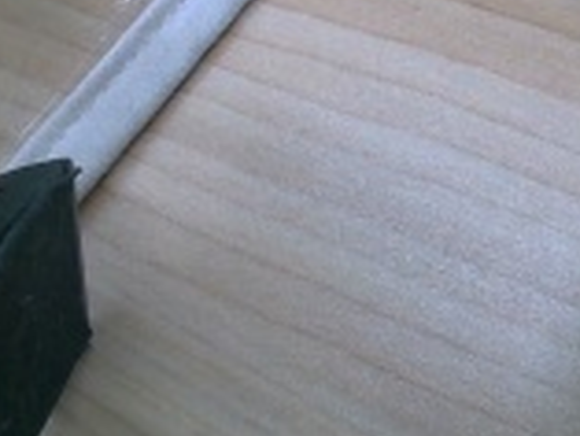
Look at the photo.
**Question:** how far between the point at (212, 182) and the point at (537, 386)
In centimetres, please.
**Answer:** 5.1 centimetres

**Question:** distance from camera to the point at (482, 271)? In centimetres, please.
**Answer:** 10.8 centimetres

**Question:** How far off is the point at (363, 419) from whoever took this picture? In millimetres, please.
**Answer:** 101 millimetres

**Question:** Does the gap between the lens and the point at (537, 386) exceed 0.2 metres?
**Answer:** No

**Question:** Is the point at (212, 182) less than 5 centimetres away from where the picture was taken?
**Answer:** No

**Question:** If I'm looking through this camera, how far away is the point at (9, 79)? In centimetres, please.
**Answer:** 12.4 centimetres

